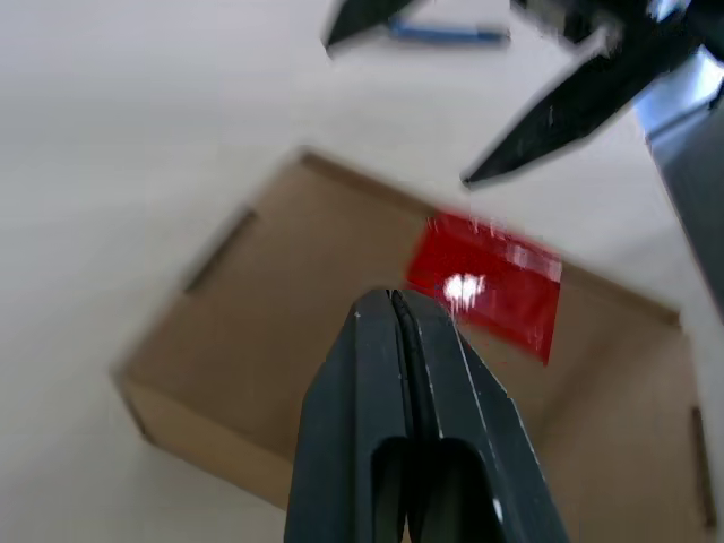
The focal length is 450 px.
How much distance separates the camera from the blue cutter @ column 442, row 35, in cm? 33.1 cm
Looking at this photo, is the point at column 195, row 415 or the point at column 518, row 156 farther from where the picture was taken? The point at column 518, row 156
How far off is the point at column 484, row 279 from whoever took this picture, in cm? 13.1 cm
Tell me the distance from the camera to the point at column 629, row 94. (Unit: cm) 13.1 cm
